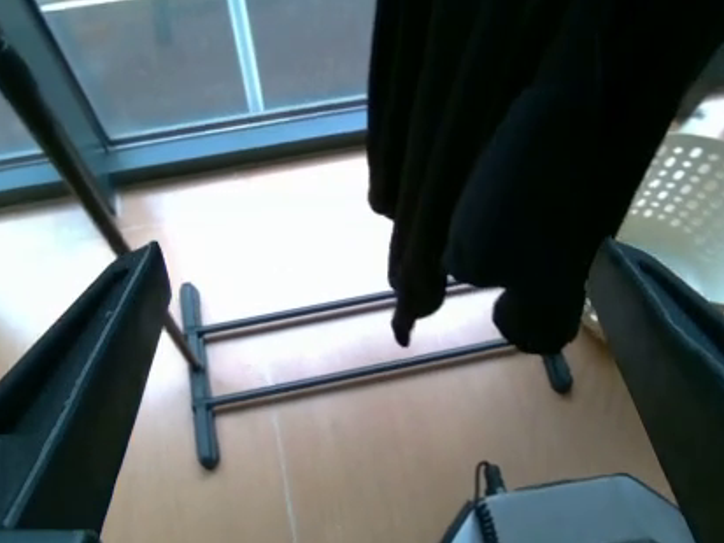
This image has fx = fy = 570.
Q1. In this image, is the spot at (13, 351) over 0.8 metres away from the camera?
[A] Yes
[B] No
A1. [A] Yes

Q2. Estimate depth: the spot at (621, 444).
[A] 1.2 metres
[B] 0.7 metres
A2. [A] 1.2 metres

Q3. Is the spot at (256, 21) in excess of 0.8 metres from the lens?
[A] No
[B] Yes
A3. [B] Yes

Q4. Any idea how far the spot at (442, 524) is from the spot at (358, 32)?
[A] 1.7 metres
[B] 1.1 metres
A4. [B] 1.1 metres

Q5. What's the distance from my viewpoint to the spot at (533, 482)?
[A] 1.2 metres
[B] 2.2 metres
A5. [A] 1.2 metres

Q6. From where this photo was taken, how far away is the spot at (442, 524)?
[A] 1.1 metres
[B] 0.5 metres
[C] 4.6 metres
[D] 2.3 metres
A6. [A] 1.1 metres

